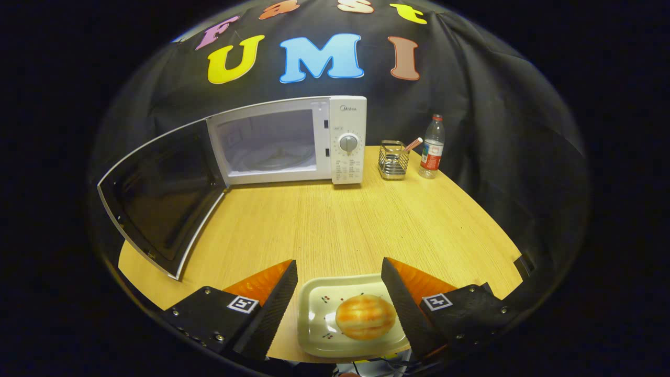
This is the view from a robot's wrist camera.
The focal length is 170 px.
Say the depth of the white microwave at (345, 141). -> 13.5 inches.
For the wooden table at (341, 225) and the round orange-and-cream bun at (365, 316), which is farther from the camera? -> The wooden table.
Where along the depth axis is the upright plastic bottle at (433, 147), counting from the camera? -> 16.2 inches.
Distance of the pale rectangular plate at (314, 298) from the lens? -> 7.8 inches.
